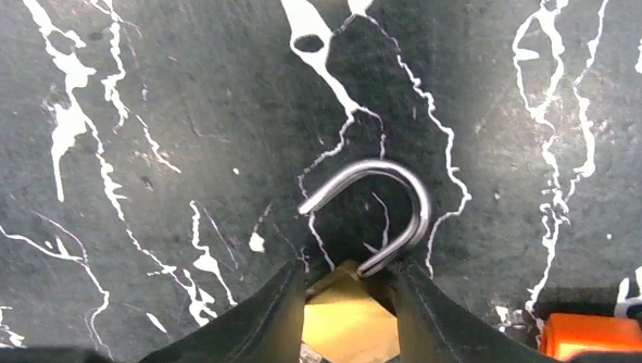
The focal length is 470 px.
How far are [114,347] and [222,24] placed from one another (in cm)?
13.9

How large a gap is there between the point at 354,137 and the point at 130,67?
6.3 cm

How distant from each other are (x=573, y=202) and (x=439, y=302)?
0.06m

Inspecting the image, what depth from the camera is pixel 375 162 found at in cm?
13.1

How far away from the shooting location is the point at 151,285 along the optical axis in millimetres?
170

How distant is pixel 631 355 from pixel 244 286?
0.14 meters

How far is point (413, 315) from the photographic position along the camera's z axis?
0.10 meters

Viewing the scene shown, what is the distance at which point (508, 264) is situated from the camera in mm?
140

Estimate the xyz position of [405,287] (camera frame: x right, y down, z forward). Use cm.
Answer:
(2.1, 2.7, 11.7)

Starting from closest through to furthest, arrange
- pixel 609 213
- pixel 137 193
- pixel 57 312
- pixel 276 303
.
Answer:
pixel 276 303 → pixel 609 213 → pixel 137 193 → pixel 57 312

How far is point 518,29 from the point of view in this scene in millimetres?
109

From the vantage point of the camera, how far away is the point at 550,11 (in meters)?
0.11

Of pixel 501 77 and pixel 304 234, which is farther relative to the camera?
pixel 304 234

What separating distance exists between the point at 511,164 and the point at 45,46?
0.423 feet

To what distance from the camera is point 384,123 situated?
12.6 centimetres

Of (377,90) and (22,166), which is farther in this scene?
(22,166)

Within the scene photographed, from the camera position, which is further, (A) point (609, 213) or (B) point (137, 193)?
(B) point (137, 193)

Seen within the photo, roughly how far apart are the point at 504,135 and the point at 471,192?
1.9cm

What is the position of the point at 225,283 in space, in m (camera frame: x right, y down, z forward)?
(-0.033, 0.035, 0.164)

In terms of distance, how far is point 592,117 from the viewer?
115 mm

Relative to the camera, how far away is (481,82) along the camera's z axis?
11.6 centimetres

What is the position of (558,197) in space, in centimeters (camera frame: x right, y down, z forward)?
(6.7, 0.4, 12.7)

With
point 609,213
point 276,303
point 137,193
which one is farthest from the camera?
point 137,193
